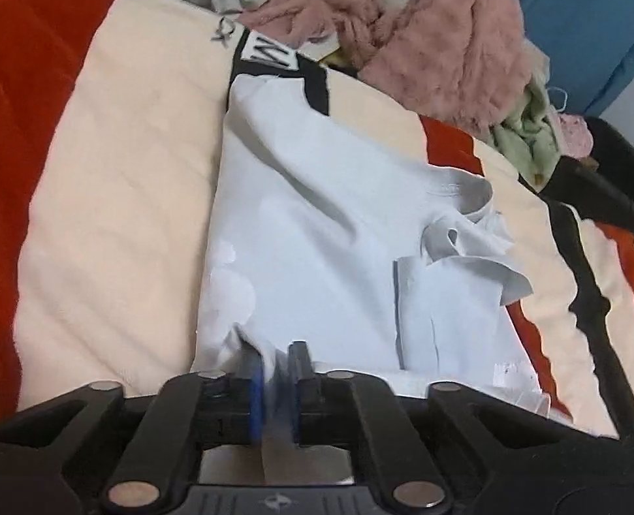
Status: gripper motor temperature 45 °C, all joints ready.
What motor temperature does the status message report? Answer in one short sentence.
The gripper motor temperature is reported as 45 °C.
From the camera, how far is pixel column 480, row 98? [centimeters]
105.5
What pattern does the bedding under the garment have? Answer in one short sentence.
It has red and black stripes on a cream background.
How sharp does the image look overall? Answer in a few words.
Somewhat soft and grainy
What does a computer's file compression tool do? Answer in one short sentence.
It makes files take up less storage space.
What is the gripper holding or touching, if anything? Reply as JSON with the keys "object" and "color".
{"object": "piece of clothing", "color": "white"}
